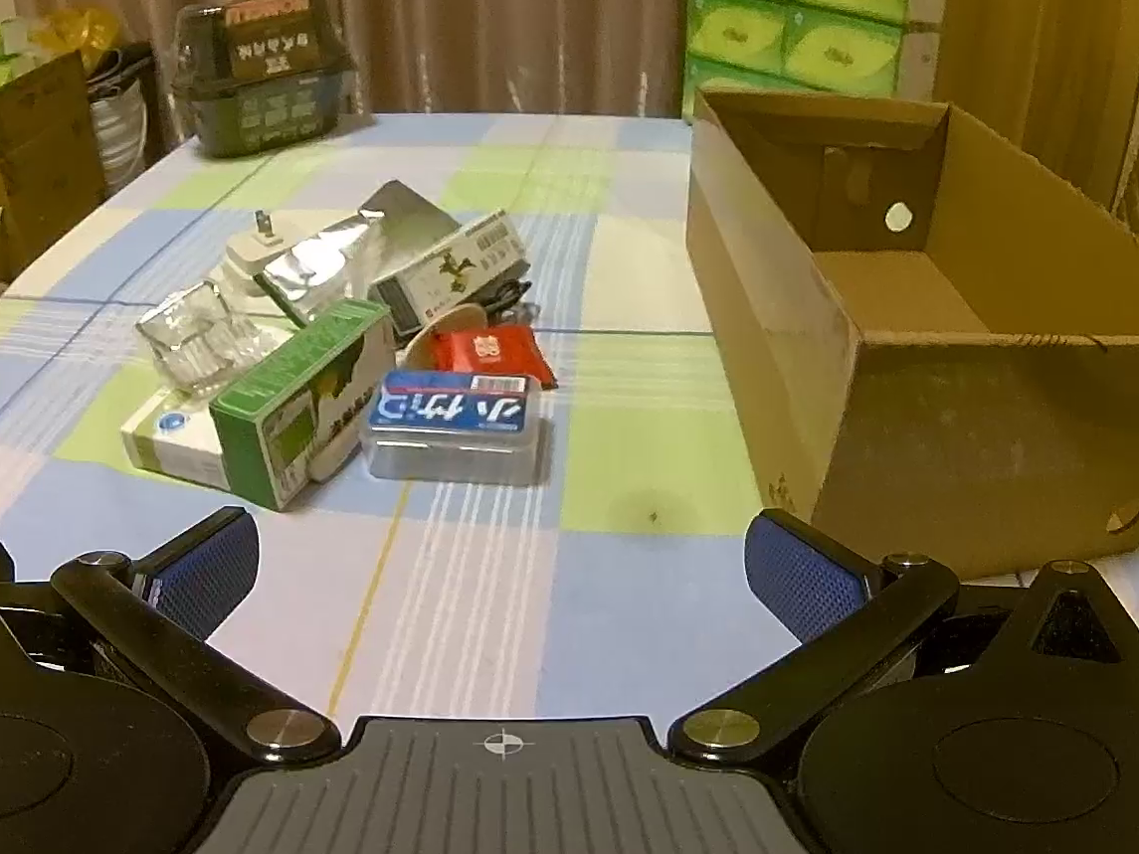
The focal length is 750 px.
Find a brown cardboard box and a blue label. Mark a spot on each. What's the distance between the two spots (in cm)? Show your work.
Brown cardboard box: at (988, 386), depth ~ 22.2 cm
Blue label: at (413, 400), depth ~ 36.7 cm
Difference in the image plane ~ 21.5 cm
Depth difference = 36.7 - 22.2 = 14.5 cm
Total distance = sqrt(difference in the image plane**2 + depth difference**2) = sqrt(21.5**2 + 14.5**2) = 25.9 cm
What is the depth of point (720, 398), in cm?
41.1
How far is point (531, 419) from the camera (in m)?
0.36
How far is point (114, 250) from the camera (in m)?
0.60
